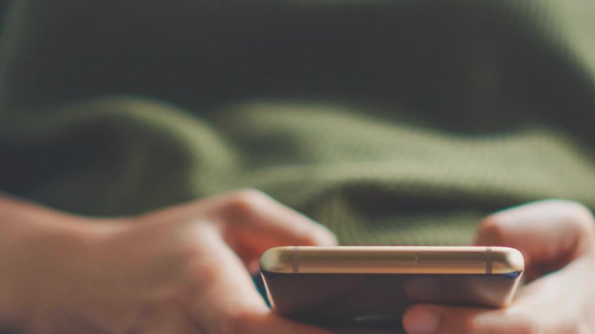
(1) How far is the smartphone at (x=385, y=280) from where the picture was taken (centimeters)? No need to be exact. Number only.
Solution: 25
